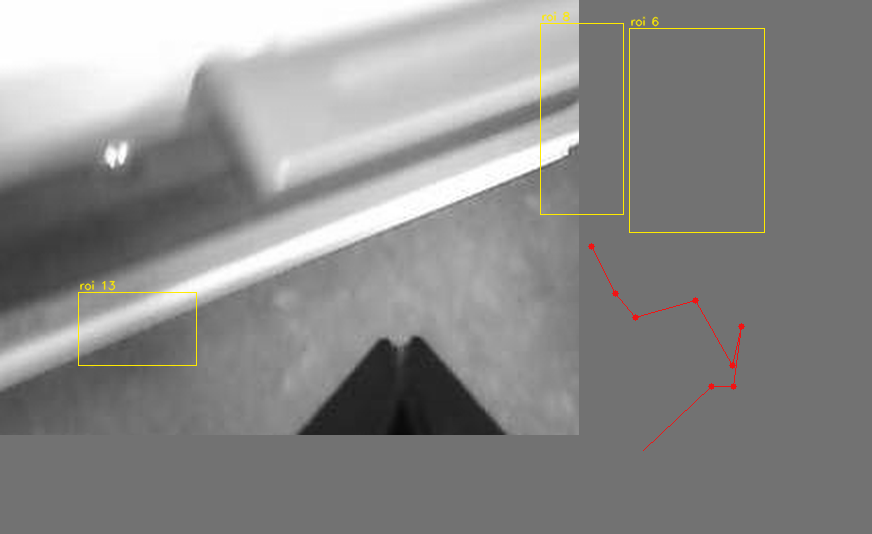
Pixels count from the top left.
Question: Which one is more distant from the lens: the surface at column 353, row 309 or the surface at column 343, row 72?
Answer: surface at column 353, row 309

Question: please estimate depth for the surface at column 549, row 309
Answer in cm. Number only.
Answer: 39.6

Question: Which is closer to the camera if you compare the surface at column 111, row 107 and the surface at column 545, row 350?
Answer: surface at column 111, row 107

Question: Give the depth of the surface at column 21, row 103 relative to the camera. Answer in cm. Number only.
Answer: 15.7

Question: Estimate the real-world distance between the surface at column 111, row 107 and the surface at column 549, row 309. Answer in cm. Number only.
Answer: 27.3

